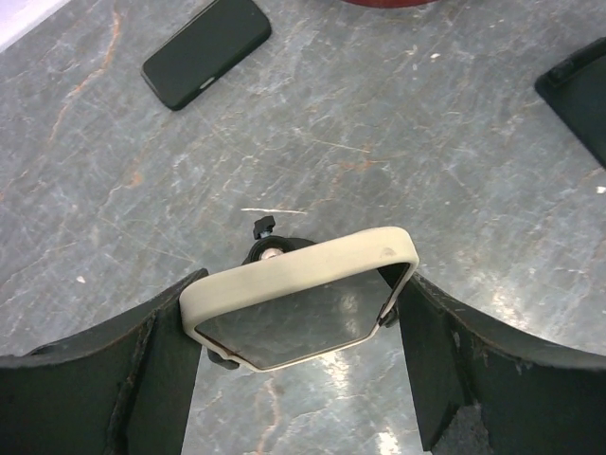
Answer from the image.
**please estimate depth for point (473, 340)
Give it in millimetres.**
78 mm.

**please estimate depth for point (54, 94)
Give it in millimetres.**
455 mm.

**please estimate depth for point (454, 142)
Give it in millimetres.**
365 mm.

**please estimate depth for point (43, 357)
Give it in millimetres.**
62 mm.

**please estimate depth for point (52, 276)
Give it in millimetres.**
418 mm.

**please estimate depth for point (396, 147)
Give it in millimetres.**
375 mm.

